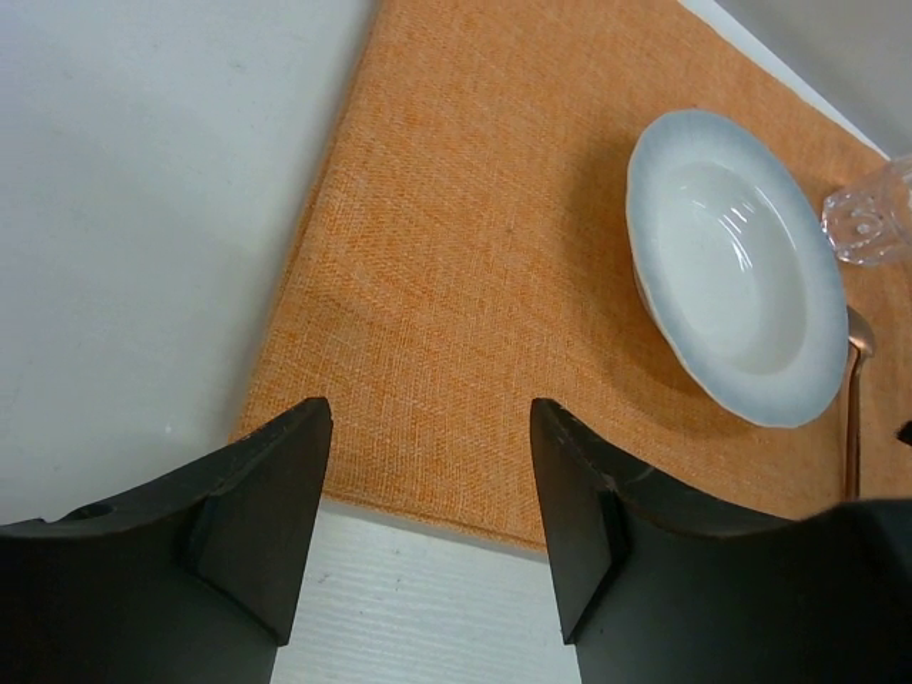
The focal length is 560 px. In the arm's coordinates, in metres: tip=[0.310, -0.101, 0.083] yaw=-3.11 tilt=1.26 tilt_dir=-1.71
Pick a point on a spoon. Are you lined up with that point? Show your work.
Spoon: at (859, 331)
Spot straight below the gripper: (364, 443)
Offset right in the picture ≈ 0.361 m
Offset up in the picture ≈ 0.103 m
Picture right, in the arm's axes = (cos(yaw), sin(yaw)) = (cos(-3.11), sin(-3.11)) = (-1.000, -0.032)
Picture up, in the arm's axes = (-sin(yaw), cos(yaw)) = (0.032, -1.000)
Move = offset right × picture right + offset up × picture up = 0.361 × (-1.000, -0.032) + 0.103 × (0.032, -1.000) = (-0.358, -0.115) m
New position = tip + move = (0.310, -0.101) + (-0.358, -0.115) = (-0.048, -0.216) m
Length of the move = √((-0.358)² + (-0.115)²) = 0.376 m
Lined up (within 0.02 m)? 0.376 ≥ 0.02, so no
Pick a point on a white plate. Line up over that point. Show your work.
White plate: at (733, 255)
Spot straight below the gripper: (364, 443)
Offset right in the picture ≈ 0.232 m
Offset up in the picture ≈ 0.132 m
Picture right, in the arm's axes = (cos(yaw), sin(yaw)) = (cos(-3.11), sin(-3.11)) = (-1.000, -0.032)
Picture up, in the arm's axes = (-sin(yaw), cos(yaw)) = (0.032, -1.000)
Move = offset right × picture right + offset up × picture up = 0.232 × (-1.000, -0.032) + 0.132 × (0.032, -1.000) = (-0.228, -0.139) m
New position = tip + move = (0.310, -0.101) + (-0.228, -0.139) = (0.082, -0.240) m
Length of the move = √((-0.228)² + (-0.139)²) = 0.267 m
Lined up before moving (within 0.02 m)? 0.267 ≥ 0.02, so no
